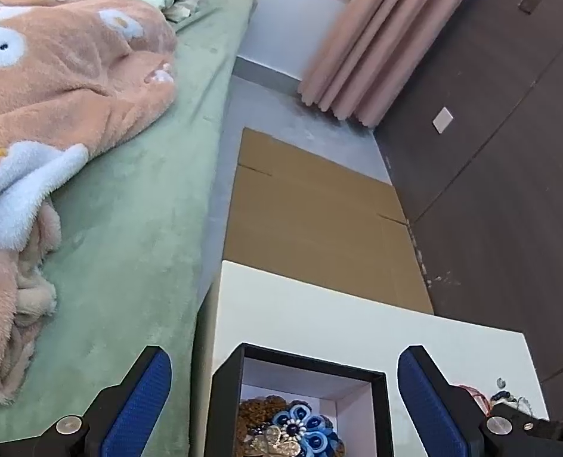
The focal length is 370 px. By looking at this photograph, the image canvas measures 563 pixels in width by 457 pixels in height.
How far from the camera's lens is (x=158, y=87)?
1.367 feet

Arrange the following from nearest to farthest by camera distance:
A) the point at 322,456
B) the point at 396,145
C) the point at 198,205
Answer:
the point at 322,456
the point at 198,205
the point at 396,145

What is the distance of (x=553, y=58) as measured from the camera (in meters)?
0.803

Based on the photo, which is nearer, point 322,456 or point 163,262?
point 322,456

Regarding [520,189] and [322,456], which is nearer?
[322,456]

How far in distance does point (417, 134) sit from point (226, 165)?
32.13 inches

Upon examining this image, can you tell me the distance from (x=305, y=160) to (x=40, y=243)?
3.834 ft

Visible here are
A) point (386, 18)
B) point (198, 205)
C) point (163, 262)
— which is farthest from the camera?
point (386, 18)

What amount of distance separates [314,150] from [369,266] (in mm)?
554

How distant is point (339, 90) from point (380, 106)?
8.48 inches

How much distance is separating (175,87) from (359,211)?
92.7 centimetres

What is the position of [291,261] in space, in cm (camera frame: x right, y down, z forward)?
(2.8, 8.8, 96.7)

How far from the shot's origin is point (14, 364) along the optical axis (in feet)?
0.557

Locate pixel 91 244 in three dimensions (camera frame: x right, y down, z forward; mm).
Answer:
(-148, 11, 260)

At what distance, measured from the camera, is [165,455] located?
186mm

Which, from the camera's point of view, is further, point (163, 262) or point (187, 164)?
point (187, 164)

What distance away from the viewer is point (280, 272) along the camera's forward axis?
92.2cm

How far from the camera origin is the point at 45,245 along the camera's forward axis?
0.226 metres

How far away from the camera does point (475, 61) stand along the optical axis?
1154 mm

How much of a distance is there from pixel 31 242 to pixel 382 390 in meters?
0.258

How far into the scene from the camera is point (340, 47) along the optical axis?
4.404ft

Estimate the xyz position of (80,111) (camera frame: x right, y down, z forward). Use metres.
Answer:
(-0.190, -0.114, 0.300)

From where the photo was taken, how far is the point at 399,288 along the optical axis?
42.40 inches
